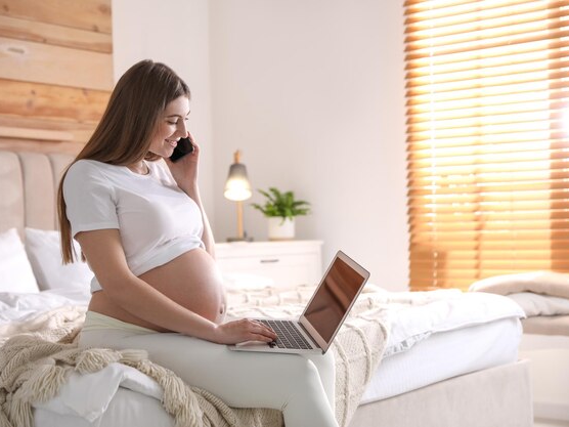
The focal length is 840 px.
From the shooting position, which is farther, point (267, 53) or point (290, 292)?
point (267, 53)

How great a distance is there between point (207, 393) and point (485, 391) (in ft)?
4.15

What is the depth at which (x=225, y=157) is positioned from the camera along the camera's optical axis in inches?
216

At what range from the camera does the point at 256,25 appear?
5336 mm

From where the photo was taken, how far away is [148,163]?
2154mm

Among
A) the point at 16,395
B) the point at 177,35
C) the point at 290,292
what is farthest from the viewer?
the point at 177,35

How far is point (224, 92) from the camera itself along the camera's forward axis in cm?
548

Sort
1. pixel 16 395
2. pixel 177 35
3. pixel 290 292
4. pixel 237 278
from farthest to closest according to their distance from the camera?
pixel 177 35 → pixel 237 278 → pixel 290 292 → pixel 16 395

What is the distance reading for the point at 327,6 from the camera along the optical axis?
504 cm

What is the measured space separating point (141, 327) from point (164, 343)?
0.11 metres

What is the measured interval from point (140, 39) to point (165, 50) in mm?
228

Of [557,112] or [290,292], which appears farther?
[557,112]

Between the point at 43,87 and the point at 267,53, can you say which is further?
the point at 267,53

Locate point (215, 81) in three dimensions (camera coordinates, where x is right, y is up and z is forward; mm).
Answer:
(-454, 868, 5516)

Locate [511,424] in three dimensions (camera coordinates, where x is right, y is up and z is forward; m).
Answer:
(0.75, -0.70, 2.78)

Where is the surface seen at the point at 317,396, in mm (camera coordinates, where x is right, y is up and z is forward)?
(65, -358, 1639)

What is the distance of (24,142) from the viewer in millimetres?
4138

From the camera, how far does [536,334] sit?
138 inches

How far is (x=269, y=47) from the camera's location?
529 centimetres

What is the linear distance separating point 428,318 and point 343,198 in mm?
2610

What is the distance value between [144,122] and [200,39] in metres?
3.65

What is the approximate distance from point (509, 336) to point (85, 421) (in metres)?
1.67

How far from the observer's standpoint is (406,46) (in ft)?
15.5
